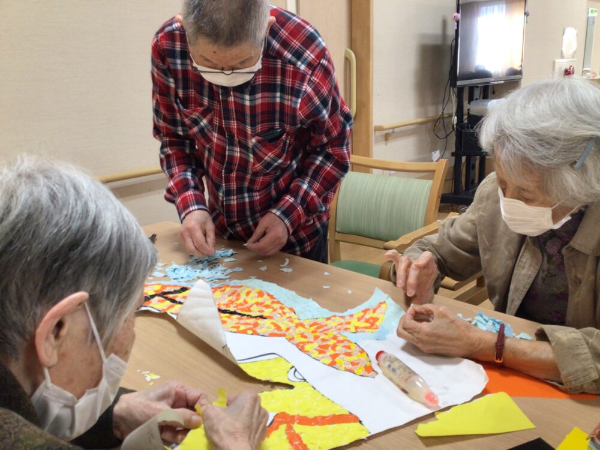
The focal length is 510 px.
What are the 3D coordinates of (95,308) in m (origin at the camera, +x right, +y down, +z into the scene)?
(-0.27, 0.11, 0.68)

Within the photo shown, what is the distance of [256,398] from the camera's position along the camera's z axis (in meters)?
0.93

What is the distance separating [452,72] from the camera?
4453mm

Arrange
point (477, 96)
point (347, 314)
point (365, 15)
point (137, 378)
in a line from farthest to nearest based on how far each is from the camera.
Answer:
point (477, 96), point (365, 15), point (347, 314), point (137, 378)

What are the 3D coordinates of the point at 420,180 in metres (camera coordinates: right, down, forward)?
(0.55, -0.21, 2.33)

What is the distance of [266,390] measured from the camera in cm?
104

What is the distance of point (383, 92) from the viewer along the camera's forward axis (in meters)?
4.31

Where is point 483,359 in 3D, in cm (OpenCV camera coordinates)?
(40, 30, 112)

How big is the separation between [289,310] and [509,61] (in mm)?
4423

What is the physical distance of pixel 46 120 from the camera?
2.34 metres

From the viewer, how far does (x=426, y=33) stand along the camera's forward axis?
15.3 feet

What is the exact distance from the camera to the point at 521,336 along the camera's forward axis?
121cm

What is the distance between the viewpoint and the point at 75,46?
7.83 ft

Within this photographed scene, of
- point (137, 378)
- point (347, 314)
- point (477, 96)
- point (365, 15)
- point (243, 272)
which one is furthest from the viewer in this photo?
point (477, 96)

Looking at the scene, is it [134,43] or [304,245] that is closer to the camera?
[304,245]

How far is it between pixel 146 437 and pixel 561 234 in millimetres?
1112

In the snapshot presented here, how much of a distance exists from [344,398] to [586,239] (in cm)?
72

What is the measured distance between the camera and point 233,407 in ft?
2.97

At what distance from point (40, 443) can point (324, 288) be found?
99cm

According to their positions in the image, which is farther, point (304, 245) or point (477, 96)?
point (477, 96)

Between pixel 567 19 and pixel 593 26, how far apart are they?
41.4 inches

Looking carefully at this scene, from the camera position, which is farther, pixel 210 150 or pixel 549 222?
pixel 210 150

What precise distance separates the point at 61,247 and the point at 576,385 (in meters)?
0.97
